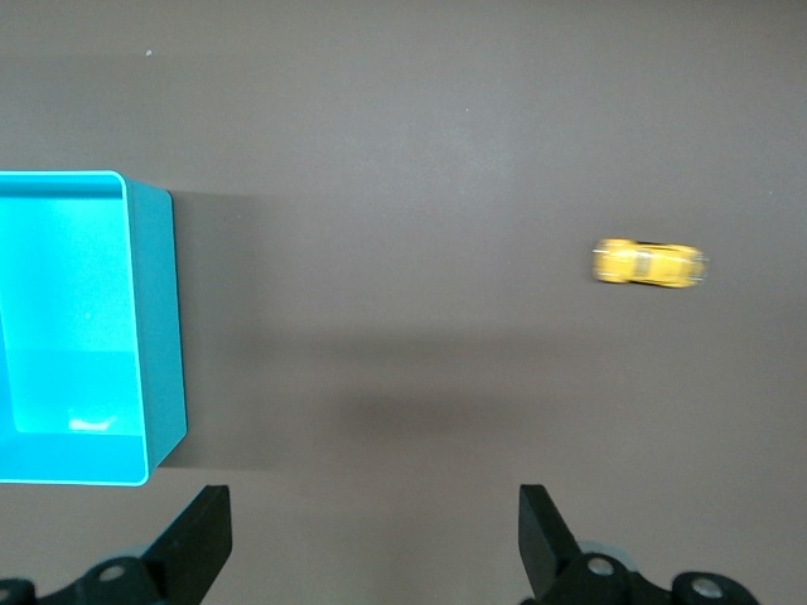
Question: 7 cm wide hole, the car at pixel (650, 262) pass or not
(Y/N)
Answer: Y.

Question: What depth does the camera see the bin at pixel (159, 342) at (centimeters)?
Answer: 52.8 cm.

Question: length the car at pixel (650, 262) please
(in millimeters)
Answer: 127 mm.

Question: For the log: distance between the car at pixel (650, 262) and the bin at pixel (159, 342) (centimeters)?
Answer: 53.9 cm.

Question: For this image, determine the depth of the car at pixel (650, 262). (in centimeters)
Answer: 52.8 cm.

